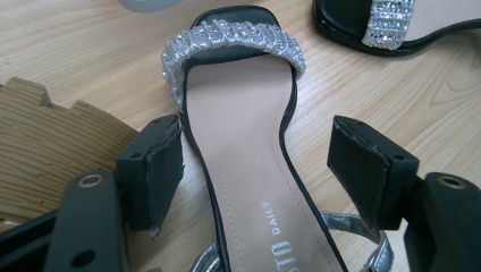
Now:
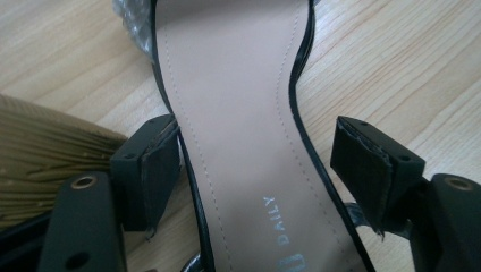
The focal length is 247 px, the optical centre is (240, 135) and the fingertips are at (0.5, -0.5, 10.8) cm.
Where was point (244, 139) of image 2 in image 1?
[248, 165]
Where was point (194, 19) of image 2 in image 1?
[213, 85]
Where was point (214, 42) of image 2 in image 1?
[227, 101]
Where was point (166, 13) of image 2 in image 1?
[194, 80]
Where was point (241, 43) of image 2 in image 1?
[245, 102]
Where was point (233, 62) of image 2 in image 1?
[239, 115]
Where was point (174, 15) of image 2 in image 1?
[199, 81]
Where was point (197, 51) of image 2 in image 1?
[215, 106]
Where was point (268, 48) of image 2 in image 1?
[264, 106]
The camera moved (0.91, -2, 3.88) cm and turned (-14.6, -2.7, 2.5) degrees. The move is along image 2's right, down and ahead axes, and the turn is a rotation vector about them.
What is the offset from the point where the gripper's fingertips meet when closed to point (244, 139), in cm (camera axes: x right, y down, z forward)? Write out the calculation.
Match in image 1: (248, 165)
Lens distortion: small
Corrected for the turn = (248, 165) rotated by (14.6, 2.7, -2.5) degrees = (260, 101)
Disparity in y = 101 - 139 = -38 px
Pixels from centre = 101 - 135 = -34 px
Depth = (focal length * move down - pixels from centre * move ahead) / disparity = (247 * (-2) - (-34) * 3.88) / (-38) = (-494 - (-131.92)) / (-38) = -362.08 / (-38) = 9.5 cm
Right of the camera = (x - centre x) * depth / focal length = (244 - 240) * 9.5 / 247 = 0.2 cm
Down from the camera = (y - centre y) * depth / focal length = (139 - 135) * 9.5 / 247 = 0.2 cm
Offset = (right, down, depth) - fingertips = (0.2, 0.2, 9.5) - (0.5, -0.5, 10.8) = (-0.3, 0.7, -1.3) cm
Between the fingers? yes
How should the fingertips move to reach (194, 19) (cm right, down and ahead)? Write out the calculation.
Match in image 1: (213, 85)
Lens distortion: small
Corrected for the turn = (213, 85) rotated by (14.6, 2.7, -2.5) degrees = (219, 16)
Disparity in x = 219 - 194 = 25 px
Pixels from centre = 219 - 240 = -21 px
Depth = (focal length * move right - pixels from centre * move ahead) / disparity = (247 * 0.91 - (-21) * 3.88) / 25 = (224.77 - (-81.48)) / 25 = 306.25 / 25 = 12.2 cm
Right of the camera = (x - centre x) * depth / focal length = (194 - 240) * 12.2 / 247 = -2.3 cm
Down from the camera = (y - centre y) * depth / focal length = (19 - 135) * 12.2 / 247 = -5.7 cm
Offset = (right, down, depth) - fingertips = (-2.3, -5.7, 12.2) - (0.5, -0.5, 10.8) = (-2.8, -5.2, 1.4) cm
Between the fingers? no
